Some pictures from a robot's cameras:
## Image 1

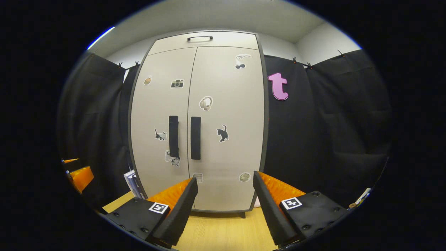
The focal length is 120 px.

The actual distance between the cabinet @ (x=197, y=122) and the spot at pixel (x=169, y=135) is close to 10.4 cm.
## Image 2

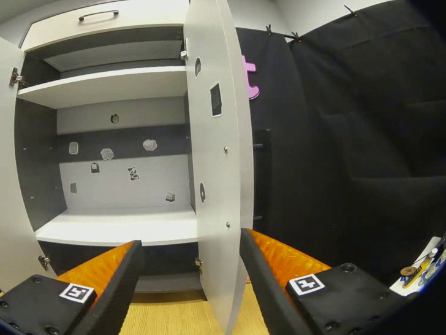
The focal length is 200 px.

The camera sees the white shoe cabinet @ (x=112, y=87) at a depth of 19.9 cm.
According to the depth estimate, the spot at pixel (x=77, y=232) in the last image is 18.6 cm from the camera.
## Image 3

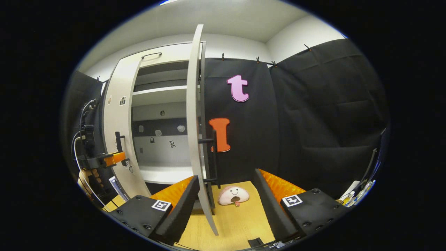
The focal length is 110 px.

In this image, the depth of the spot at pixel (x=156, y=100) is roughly 25.5 cm.
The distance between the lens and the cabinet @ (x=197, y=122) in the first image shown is 34.5 cm.
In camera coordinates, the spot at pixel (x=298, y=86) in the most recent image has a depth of 31.5 cm.
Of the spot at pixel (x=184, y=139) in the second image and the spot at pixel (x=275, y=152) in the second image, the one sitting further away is the spot at pixel (x=275, y=152) in the second image.
